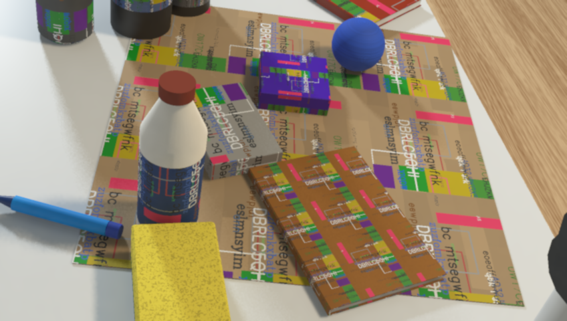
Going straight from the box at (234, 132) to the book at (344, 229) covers 16.1 cm.
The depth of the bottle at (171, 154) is 62.2 cm.
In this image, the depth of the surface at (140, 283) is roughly 62.0 cm.
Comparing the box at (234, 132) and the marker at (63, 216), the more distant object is the box.
